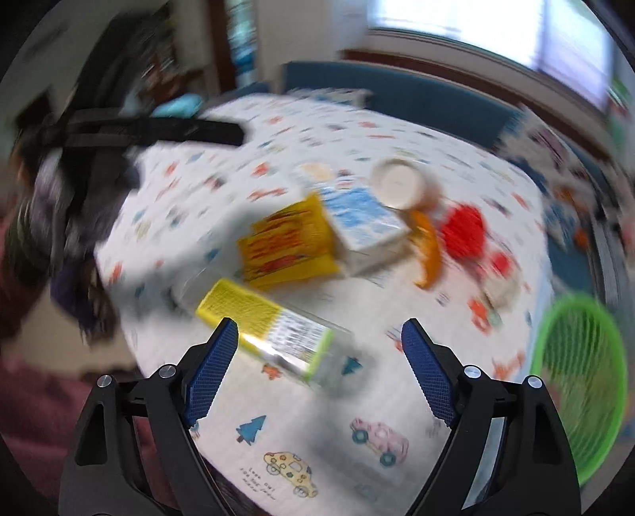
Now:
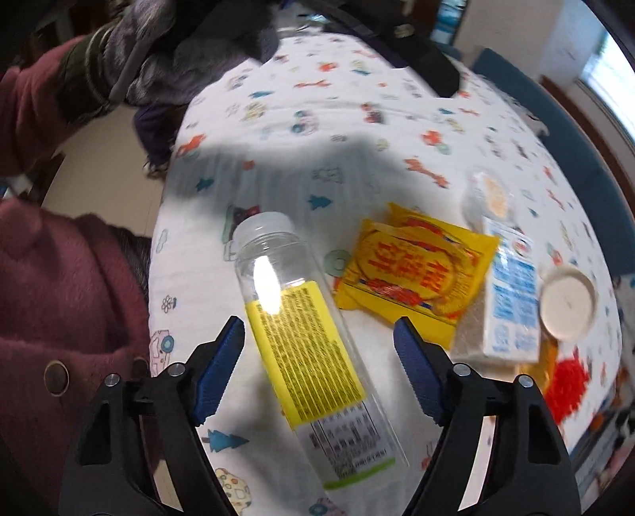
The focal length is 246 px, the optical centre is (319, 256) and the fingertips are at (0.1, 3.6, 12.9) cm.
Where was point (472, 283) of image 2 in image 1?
[318, 224]
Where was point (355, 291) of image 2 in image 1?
[259, 279]
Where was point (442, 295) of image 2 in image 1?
[304, 243]
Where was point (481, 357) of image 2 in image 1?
[360, 256]
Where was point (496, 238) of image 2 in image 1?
[316, 193]
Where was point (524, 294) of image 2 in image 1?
[365, 206]
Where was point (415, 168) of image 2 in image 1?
[258, 196]
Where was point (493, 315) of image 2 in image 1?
[345, 229]
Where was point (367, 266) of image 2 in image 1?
[253, 262]
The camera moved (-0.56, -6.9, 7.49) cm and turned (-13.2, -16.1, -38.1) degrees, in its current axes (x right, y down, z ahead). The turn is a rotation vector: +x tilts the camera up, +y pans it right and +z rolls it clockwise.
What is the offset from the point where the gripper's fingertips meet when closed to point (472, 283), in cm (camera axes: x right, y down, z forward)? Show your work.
Same point in image 1: (318, 224)
Lens distortion: significant, but it mostly cancels in the depth
Without the rotation = (318, 224) rotated by (13.2, 16.1, 38.1) degrees = (428, 195)
Disparity in y = 195 - 283 = -88 px
Pixels from centre = 195 - 256 = -61 px
Depth = (focal length × move down - pixels from centre × move ahead) / disparity = (246 × (-6.9) - (-61) × 7.49) / (-88) = (-1697.4 - (-456.89)) / (-88) = -1240.51 / (-88) = 14.1 cm
Right of the camera ≈ 10.3 cm
Down from the camera ≈ 1.9 cm
Offset = (right, down, depth) - fingertips = (10.3, 1.9, 14.1) - (0.1, 3.6, 12.9) = (10.2, -1.7, 1.2) cm
Is that point where the fingertips would close? no
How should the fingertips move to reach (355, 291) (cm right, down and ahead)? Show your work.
Same point in image 1: (259, 279)
Lens distortion: small
Without the rotation = (259, 279) rotated by (13.2, 16.1, 38.1) degrees = (341, 206)
Disparity in y = 206 - 291 = -85 px
Pixels from centre = 206 - 256 = -50 px
Depth = (focal length × move down - pixels from centre × move ahead) / disparity = (246 × (-6.9) - (-50) × 7.49) / (-85) = (-1697.4 - (-374.5)) / (-85) = -1322.9 / (-85) = 15.6 cm
Right of the camera = (x - centre x) × depth / focal length = (355 - 319) × 15.6 / 246 = 2.3 cm
Down from the camera = (y - centre y) × depth / focal length = (291 - 256) × 15.6 / 246 = 2.2 cm
Offset = (right, down, depth) - fingertips = (2.3, 2.2, 15.6) - (0.1, 3.6, 12.9) = (2.2, -1.4, 2.7) cm
Is that point where the fingertips would close? no
